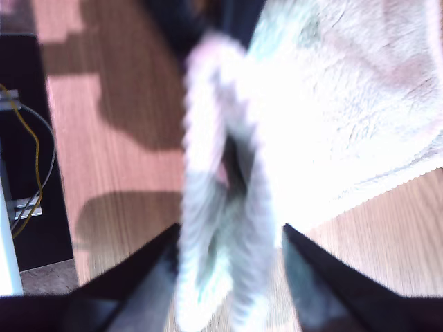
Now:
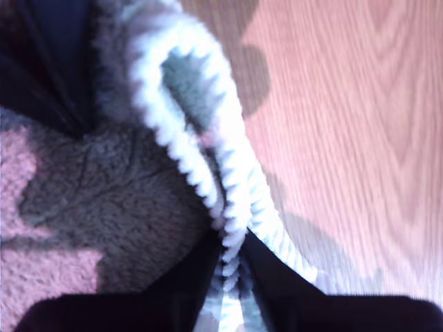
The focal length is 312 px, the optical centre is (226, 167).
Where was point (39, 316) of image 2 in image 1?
on the gripper
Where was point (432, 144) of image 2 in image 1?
out of view
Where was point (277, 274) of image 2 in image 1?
on the gripper
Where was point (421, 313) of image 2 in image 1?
on the gripper
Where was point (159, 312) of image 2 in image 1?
on the gripper
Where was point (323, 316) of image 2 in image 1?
on the gripper
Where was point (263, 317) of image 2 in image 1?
on the gripper
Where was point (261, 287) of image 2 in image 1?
on the gripper
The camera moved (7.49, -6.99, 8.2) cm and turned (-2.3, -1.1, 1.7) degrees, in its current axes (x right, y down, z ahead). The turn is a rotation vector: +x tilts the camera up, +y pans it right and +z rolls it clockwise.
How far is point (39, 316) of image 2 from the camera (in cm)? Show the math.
Same point in image 1: it moves with the camera, so can't triangulate
Estimated depth ≈ 5.3 cm
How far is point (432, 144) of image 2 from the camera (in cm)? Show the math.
Same point in image 1: out of view, so can't triangulate
Estimated depth ≈ 18.0 cm
